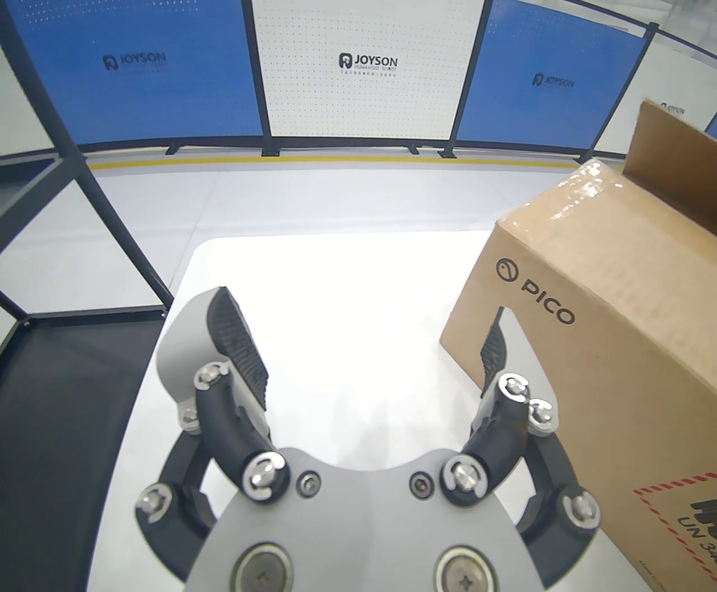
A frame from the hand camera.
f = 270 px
> Say which is more distant from the camera: the box at pixel (606, 336) or the point at (455, 348).
point at (455, 348)
> In this image, is the point at (524, 268) over 81 mm away from the camera?
yes
> the camera and the point at (173, 480) less than 160 mm apart?
yes
> For this photo, is the point at (127, 299) or the point at (190, 375) closer to the camera?
point at (190, 375)
> How far is the point at (429, 517) from me, looking through this camera? Answer in millimetres. Just the number.
53
> I'm wondering how far the point at (173, 480) is from the box at pixel (606, 336). Answer in millimetres. Just the number.
211
